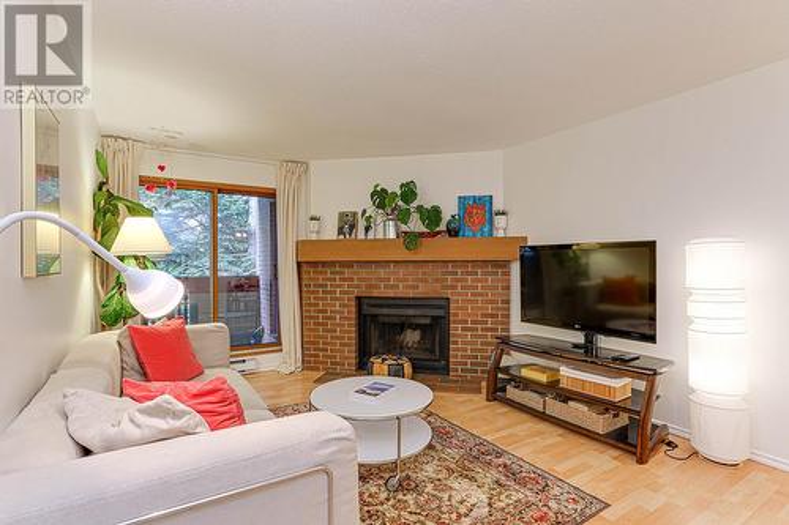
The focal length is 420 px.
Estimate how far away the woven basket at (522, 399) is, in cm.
326.9
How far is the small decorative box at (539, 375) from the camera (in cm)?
322.8
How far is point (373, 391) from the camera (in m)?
2.57
